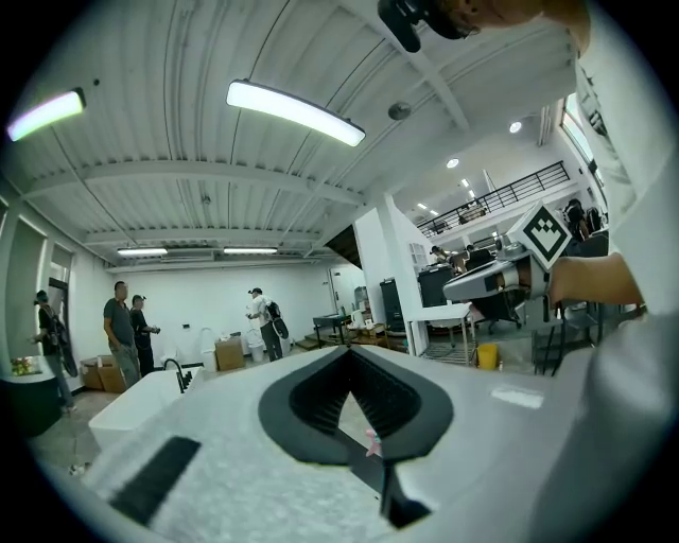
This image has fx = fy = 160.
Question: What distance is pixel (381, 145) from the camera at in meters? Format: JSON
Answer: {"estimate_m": 1.79}

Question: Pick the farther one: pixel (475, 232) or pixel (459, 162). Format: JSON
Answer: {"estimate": "pixel (475, 232)"}

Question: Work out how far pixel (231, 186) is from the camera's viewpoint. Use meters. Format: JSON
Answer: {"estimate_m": 1.91}

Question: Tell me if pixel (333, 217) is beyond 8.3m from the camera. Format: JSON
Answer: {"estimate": false}

